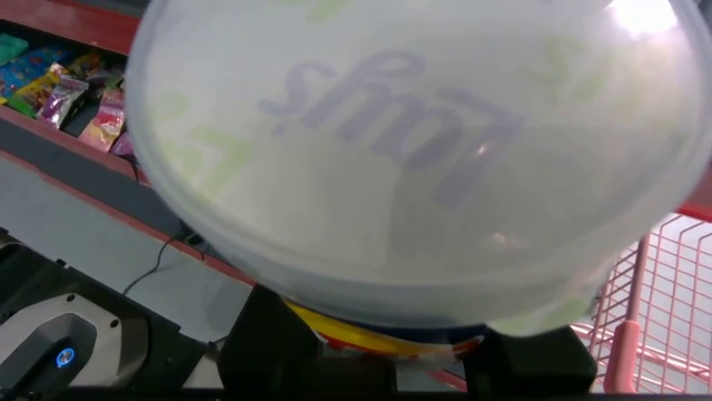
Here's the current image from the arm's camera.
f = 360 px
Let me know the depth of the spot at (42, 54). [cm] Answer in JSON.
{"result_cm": 100.7}

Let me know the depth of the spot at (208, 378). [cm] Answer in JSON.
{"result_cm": 31.9}

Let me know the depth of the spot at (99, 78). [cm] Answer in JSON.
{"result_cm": 100.2}

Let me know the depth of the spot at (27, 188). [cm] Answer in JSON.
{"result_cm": 141.4}

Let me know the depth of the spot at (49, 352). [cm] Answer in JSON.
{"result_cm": 33.7}

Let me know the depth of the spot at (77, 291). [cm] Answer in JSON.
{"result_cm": 36.2}

